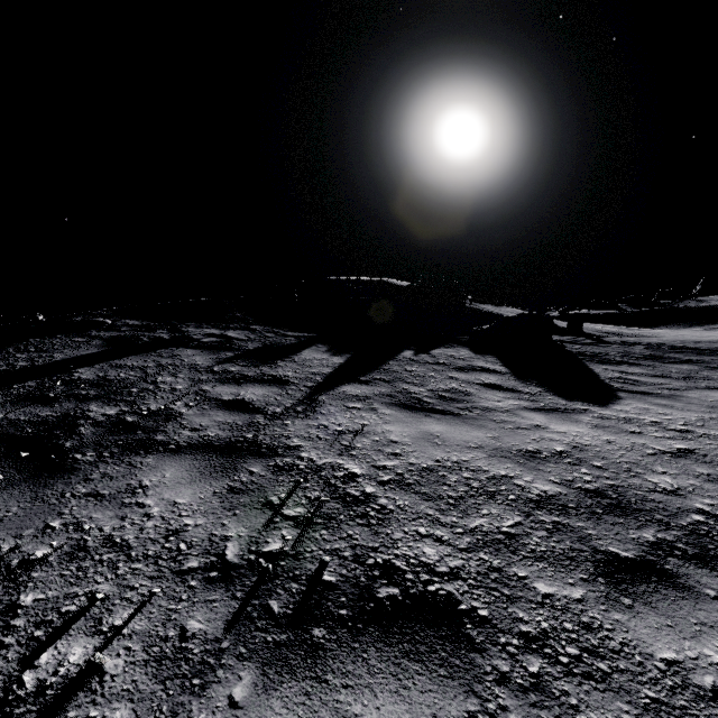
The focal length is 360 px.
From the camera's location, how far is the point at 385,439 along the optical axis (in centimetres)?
374

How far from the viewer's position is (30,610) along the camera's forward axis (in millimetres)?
1717

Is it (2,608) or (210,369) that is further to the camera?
(210,369)

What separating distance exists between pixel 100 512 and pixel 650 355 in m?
12.3

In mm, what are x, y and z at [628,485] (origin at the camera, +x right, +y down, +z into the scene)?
(2222, 1040, 2957)

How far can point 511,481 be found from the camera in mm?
2979

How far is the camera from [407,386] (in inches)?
227

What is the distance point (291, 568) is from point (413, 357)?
5975 mm

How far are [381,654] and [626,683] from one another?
3.32 ft

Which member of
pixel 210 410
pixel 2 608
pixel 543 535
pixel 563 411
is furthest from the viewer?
pixel 563 411

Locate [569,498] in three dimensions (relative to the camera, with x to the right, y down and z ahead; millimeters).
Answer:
(1616, 1073, 2758)

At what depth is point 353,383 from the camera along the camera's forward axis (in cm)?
573

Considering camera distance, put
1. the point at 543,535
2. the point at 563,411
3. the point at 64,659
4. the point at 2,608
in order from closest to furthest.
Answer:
the point at 64,659 < the point at 2,608 < the point at 543,535 < the point at 563,411

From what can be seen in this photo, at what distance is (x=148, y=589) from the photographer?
73.3 inches

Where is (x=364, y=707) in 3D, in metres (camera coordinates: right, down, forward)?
(0.02, 1.34, 1.38)

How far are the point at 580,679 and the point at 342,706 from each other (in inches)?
39.2

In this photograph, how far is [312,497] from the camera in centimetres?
272

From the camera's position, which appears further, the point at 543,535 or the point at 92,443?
the point at 92,443

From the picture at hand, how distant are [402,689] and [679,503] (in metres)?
2.60

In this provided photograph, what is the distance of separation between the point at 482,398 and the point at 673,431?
2207mm

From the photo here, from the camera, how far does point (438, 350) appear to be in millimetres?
8742

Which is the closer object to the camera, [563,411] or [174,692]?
[174,692]

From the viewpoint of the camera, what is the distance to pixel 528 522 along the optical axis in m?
2.48
